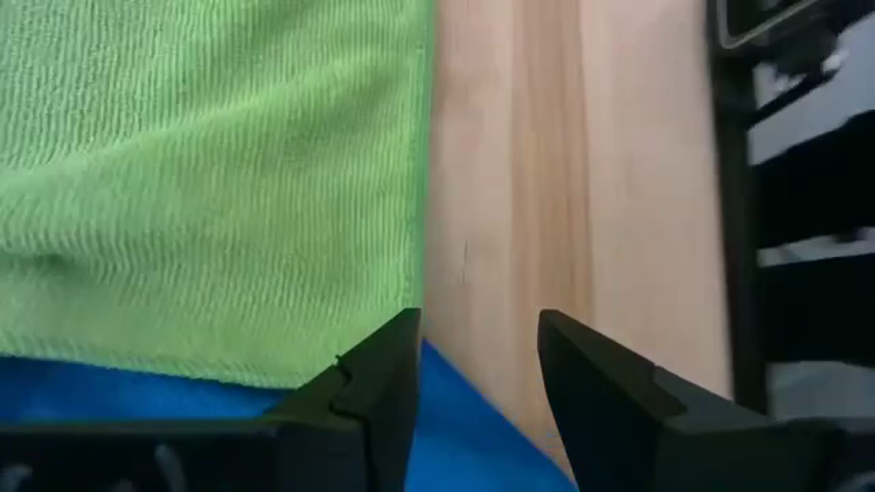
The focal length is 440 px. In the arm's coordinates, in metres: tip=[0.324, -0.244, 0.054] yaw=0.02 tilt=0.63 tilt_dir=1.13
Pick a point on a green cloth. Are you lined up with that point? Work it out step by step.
Green cloth: at (213, 120)
Going straight down, the gripper lands at: (431, 332)
Gap right in the picture ≈ -0.074 m
Gap up in the picture ≈ 0.067 m
Picture right, in the arm's axes = (cos(yaw), sin(yaw)) = (cos(0.02), sin(0.02)) = (1.000, 0.020)
Picture up, in the arm's axes = (-sin(yaw), cos(yaw)) = (-0.020, 1.000)
Move = gap right × picture right + gap up × picture up = -0.074 × (1.000, 0.020) + 0.067 × (-0.020, 1.000) = (-0.075, 0.066) m
Target = tip + move = (0.324, -0.244) + (-0.075, 0.066) = (0.249, -0.178) m
Length of the move = √((-0.075)² + 0.066²) = 0.100 m
Lined up (within 0.02 m)? 0.100 ≥ 0.02, so no
